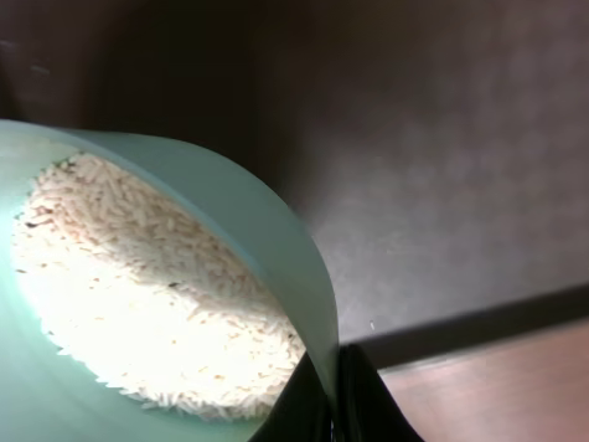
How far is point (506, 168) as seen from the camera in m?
0.174

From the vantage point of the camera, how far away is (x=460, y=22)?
160 millimetres

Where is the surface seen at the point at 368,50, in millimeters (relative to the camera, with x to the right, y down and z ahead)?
(31, -71, 165)

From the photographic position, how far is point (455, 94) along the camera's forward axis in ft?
0.550

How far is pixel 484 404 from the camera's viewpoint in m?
0.209

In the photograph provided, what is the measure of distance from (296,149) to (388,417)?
13.4 centimetres

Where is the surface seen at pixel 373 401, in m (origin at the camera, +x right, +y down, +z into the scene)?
(0.013, 0.029, 0.064)

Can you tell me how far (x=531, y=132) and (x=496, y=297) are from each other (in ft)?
0.263

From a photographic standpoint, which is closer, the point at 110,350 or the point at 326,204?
the point at 110,350

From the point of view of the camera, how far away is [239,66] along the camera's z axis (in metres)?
0.170

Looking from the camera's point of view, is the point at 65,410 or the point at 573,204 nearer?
the point at 65,410

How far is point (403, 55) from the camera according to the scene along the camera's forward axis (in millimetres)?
165

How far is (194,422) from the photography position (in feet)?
0.442

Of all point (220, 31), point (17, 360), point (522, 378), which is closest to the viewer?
point (17, 360)

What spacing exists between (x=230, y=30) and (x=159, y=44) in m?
0.030

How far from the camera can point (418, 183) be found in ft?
0.585

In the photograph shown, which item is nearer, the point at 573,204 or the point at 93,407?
the point at 93,407

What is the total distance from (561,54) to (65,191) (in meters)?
0.192

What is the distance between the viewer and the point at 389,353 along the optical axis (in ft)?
0.663

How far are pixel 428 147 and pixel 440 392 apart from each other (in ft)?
0.429

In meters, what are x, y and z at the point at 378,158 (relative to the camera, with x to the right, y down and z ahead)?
(0.038, -0.028, 0.177)

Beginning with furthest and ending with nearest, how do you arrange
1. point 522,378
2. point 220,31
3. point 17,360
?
1. point 522,378
2. point 220,31
3. point 17,360

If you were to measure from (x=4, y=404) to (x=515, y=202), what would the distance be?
7.98 inches
